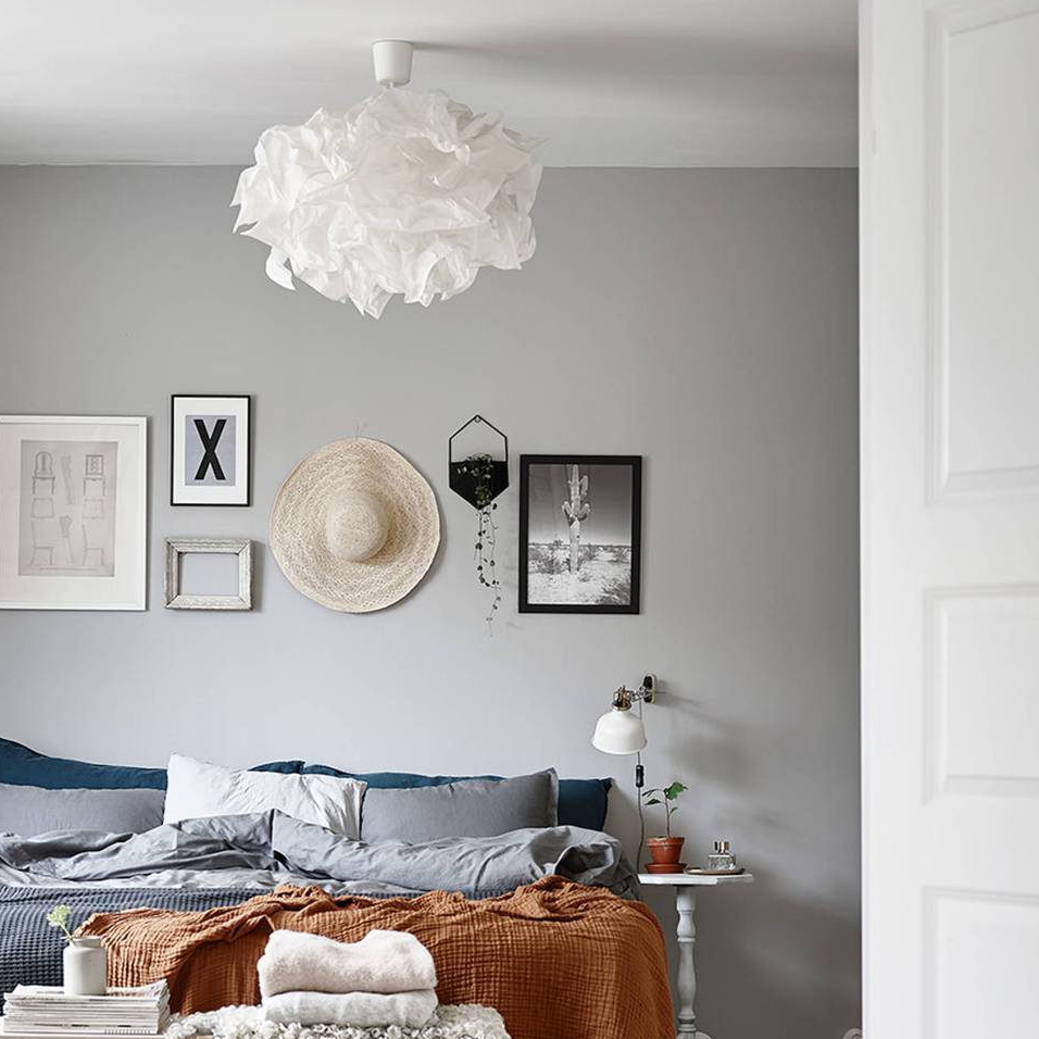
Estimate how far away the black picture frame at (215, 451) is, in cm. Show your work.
Edges: (210, 394), (210, 507)
True span ≈ 38.1 cm
Apparent span = 507 - 394 = 113 px
Focal length ≈ 1720 px
Distance = focal length * true span / apparent span = 1720 * 38.1 / 113 = 579.9 cm
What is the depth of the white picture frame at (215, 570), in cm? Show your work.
Edges: (164, 575), (254, 575)
True span ≈ 30.8 cm
Apparent span = 254 - 164 = 90 px
Distance = focal length * true span / apparent span = 1720 * 30.8 / 90 = 588.6 cm
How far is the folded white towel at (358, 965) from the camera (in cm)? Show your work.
Edges: (258, 966), (433, 959)
True span ≈ 36.6 cm
Apparent span = sqrt((433 - 258)^2 + (966 - 959)^2) = 175 px
Distance = focal length * true span / apparent span = 1720 * 36.6 / 175 = 359.7 cm
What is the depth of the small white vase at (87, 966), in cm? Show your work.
Edges: (84, 936), (84, 996)
True span ≈ 12.8 cm
Apparent span = 996 - 936 = 60 px
Distance = focal length * true span / apparent span = 1720 * 12.8 / 60 = 366.9 cm
